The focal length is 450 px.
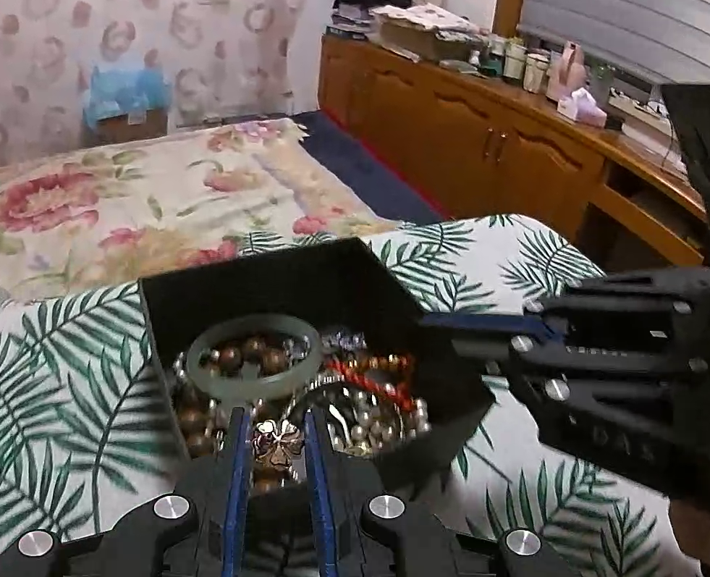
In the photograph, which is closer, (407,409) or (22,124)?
(407,409)

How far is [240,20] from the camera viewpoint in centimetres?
171.0

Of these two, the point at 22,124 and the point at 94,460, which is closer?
the point at 94,460

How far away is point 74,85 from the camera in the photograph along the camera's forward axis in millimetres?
1475

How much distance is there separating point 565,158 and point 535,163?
11.1 centimetres

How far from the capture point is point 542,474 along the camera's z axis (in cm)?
21.9

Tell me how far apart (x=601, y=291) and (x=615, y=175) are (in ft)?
4.042

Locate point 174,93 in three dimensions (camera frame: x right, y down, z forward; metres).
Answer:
(-0.780, -0.903, 1.761)

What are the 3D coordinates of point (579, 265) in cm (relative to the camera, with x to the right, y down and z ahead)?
(22.7, -2.5, 40.7)

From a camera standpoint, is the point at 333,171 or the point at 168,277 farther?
the point at 333,171

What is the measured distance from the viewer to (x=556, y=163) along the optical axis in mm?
1247

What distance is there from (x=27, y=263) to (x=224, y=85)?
1.487 metres

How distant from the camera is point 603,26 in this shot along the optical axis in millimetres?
1318

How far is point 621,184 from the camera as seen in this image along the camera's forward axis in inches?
45.01

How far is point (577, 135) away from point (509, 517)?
49.71 inches

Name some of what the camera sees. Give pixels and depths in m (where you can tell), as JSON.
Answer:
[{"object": "pale green bangle", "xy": [255, 358]}, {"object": "black open box", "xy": [454, 427], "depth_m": 0.175}]

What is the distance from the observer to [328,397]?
0.212m

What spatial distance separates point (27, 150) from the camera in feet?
4.841
